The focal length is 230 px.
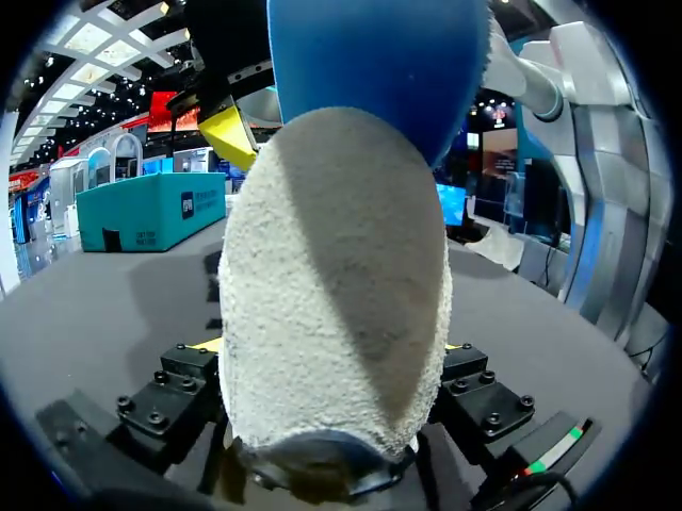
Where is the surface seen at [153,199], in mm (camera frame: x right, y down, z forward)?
(-308, -95, 288)

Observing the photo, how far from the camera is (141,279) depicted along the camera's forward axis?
22.0 cm

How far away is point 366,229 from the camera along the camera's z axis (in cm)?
4.2

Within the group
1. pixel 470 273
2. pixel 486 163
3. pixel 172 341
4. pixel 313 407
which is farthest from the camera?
pixel 486 163

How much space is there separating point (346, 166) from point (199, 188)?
1.758ft

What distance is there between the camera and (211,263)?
0.293 metres

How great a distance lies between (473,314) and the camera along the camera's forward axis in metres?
0.196

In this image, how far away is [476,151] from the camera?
3.698 metres

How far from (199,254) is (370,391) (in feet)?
1.194

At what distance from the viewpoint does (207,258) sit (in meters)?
0.314

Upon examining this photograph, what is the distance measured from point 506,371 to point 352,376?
0.163 metres

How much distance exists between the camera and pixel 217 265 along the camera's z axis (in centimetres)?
28.9

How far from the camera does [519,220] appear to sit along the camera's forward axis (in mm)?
1689

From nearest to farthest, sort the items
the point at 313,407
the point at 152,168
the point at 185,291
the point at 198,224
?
the point at 313,407 < the point at 185,291 < the point at 198,224 < the point at 152,168

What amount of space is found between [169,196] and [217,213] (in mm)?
264

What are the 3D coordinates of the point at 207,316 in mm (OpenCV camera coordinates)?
(-114, 56, 176)

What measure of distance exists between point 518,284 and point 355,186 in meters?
0.363

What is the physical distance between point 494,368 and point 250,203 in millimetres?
186

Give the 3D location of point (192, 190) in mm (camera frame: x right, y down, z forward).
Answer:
(-312, -143, 413)

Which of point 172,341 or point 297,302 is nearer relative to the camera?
point 297,302

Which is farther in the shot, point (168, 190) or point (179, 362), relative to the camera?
point (168, 190)

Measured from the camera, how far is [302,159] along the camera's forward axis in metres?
0.042
